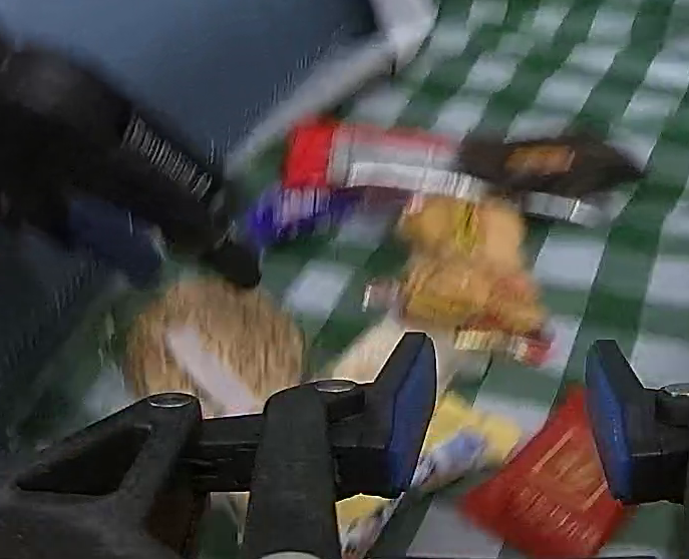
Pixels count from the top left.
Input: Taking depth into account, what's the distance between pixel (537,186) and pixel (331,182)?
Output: About 0.113 m.
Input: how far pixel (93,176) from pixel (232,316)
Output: About 0.151 m.
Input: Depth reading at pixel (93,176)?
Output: About 0.207 m.
